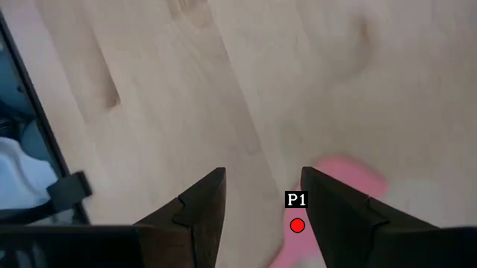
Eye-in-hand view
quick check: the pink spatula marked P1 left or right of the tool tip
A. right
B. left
A

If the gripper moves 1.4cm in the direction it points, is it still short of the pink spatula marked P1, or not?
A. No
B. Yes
B

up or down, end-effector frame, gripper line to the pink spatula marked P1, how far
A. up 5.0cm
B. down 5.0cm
B

